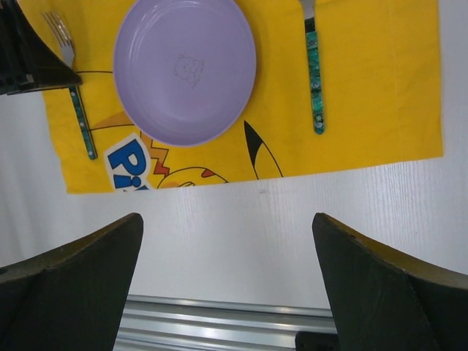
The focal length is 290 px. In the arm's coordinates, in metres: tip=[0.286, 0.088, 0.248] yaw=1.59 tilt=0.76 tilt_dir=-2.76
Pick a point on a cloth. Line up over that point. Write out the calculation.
Cloth: at (379, 44)
Spot straight below the gripper: (285, 163)
Gap right in the picture: about 0.098 m
Gap up in the picture: about 0.138 m
Picture right, in the arm's axes = (cos(yaw), sin(yaw)) = (cos(1.59), sin(1.59)) = (-0.019, 1.000)
Picture up, in the arm's axes = (-sin(yaw), cos(yaw)) = (-1.000, -0.019)
Move = gap right * picture right + gap up * picture up = 0.098 * (-0.019, 1.000) + 0.138 * (-1.000, -0.019) = (-0.140, 0.095) m
Goal = tip + move = (0.286, 0.088) + (-0.140, 0.095) = (0.146, 0.183) m
Length of the move = sqrt((-0.140)^2 + 0.095^2) = 0.169 m
Lined up before moving (within 0.02 m)? 0.169 >= 0.02, so no
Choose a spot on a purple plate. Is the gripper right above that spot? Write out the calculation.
Purple plate: at (186, 58)
Spot straight below the gripper: (285, 163)
Gap right in the picture: about -0.134 m
Gap up in the picture: about 0.134 m
Picture right, in the arm's axes = (cos(yaw), sin(yaw)) = (cos(1.59), sin(1.59)) = (-0.019, 1.000)
Picture up, in the arm's axes = (-sin(yaw), cos(yaw)) = (-1.000, -0.019)
Move = gap right * picture right + gap up * picture up = -0.134 * (-0.019, 1.000) + 0.134 * (-1.000, -0.019) = (-0.131, -0.137) m
Goal = tip + move = (0.286, 0.088) + (-0.131, -0.137) = (0.155, -0.049) m
Length of the move = sqrt((-0.131)^2 + (-0.137)^2) = 0.190 m
Lined up (within 0.02 m)? 0.190 >= 0.02, so no
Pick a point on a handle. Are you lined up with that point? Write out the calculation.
Handle: at (75, 95)
Spot straight below the gripper: (285, 163)
Gap right in the picture: about -0.324 m
Gap up in the picture: about 0.091 m
Picture right, in the arm's axes = (cos(yaw), sin(yaw)) = (cos(1.59), sin(1.59)) = (-0.019, 1.000)
Picture up, in the arm's axes = (-sin(yaw), cos(yaw)) = (-1.000, -0.019)
Move = gap right * picture right + gap up * picture up = -0.324 * (-0.019, 1.000) + 0.091 * (-1.000, -0.019) = (-0.085, -0.326) m
Goal = tip + move = (0.286, 0.088) + (-0.085, -0.326) = (0.201, -0.238) m
Length of the move = sqrt((-0.085)^2 + (-0.326)^2) = 0.337 m
Lined up (within 0.02 m)? 0.337 >= 0.02, so no
